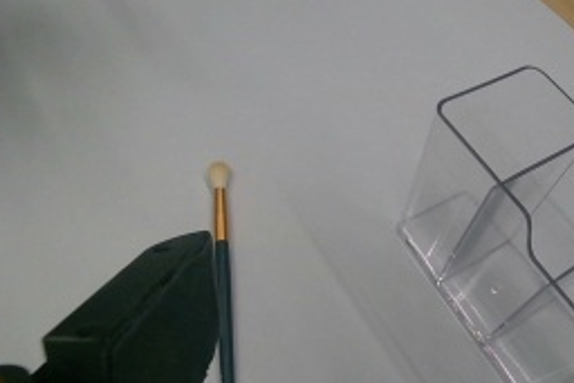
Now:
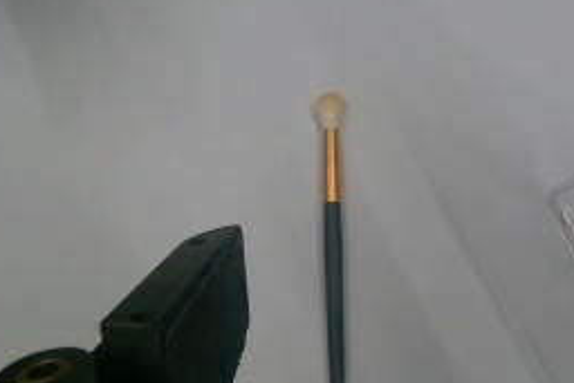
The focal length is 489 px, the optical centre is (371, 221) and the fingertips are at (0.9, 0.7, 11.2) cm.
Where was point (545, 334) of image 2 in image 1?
[404, 332]
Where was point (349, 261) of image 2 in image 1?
[237, 287]
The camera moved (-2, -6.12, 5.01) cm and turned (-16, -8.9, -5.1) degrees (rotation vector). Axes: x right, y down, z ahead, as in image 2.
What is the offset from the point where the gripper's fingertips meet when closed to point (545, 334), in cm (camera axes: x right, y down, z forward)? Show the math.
Match in image 1: (404, 332)
Lens distortion: small
Corrected for the turn = (404, 332) rotated by (16, 8.9, 5.1) degrees = (476, 200)
Disparity in y = 200 - 334 = -134 px
Pixels from centre = 200 - 221 = -21 px
Depth = (focal length * move down - pixels from centre * move ahead) / disparity = (489 * (-6.12) - (-21) * 5.01) / (-134) = (-2992.68 - (-105.21)) / (-134) = -2887.47 / (-134) = 21.5 cm
Right of the camera = (x - centre x) * depth / focal length = (545 - 371) * 21.5 / 489 = 7.7 cm
Down from the camera = (y - centre y) * depth / focal length = (334 - 221) * 21.5 / 489 = 5.0 cm
From the fingertips = (right, down, depth) - fingertips = (7.7, 5.0, 21.5) - (0.9, 0.7, 11.2) = (6.8, 4.3, 10.3) cm
If I closed now, would that point be between the fingertips? no
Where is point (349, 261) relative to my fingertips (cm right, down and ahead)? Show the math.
Match in image 1: (237, 287)
Lens distortion: small
Corrected for the turn = (237, 287) rotated by (16, 8.9, 5.1) degrees = (317, 141)
Disparity in y = 141 - 261 = -120 px
Pixels from centre = 141 - 221 = -80 px
Depth = (focal length * move down - pixels from centre * move ahead) / disparity = (489 * (-6.12) - (-80) * 5.01) / (-120) = (-2992.68 - (-400.8)) / (-120) = -2591.88 / (-120) = 21.6 cm
Right of the camera = (x - centre x) * depth / focal length = (349 - 371) * 21.6 / 489 = -1.0 cm
Down from the camera = (y - centre y) * depth / focal length = (261 - 221) * 21.6 / 489 = 1.8 cm
From the fingertips = (right, down, depth) - fingertips = (-1.0, 1.8, 21.6) - (0.9, 0.7, 11.2) = (-1.9, 1.1, 10.4) cm
If I closed now, would that point be between the fingertips? no
